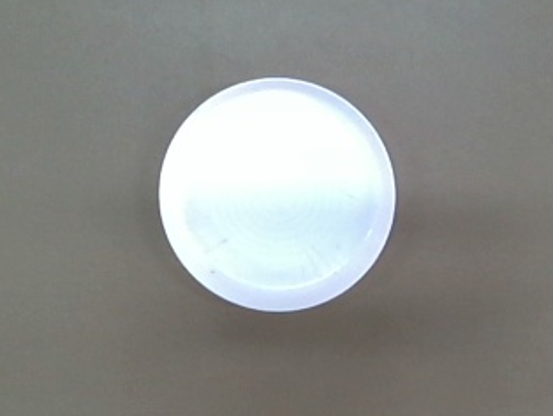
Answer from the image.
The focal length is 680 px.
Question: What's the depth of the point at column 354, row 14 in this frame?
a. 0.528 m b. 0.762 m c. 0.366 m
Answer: a

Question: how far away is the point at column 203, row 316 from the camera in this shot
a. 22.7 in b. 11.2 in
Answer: a

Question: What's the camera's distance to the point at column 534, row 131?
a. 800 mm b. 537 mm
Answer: b

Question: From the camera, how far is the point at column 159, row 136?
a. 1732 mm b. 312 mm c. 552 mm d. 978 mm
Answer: c

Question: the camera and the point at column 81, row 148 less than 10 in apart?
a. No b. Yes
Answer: a

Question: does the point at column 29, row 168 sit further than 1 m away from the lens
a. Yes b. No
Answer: b

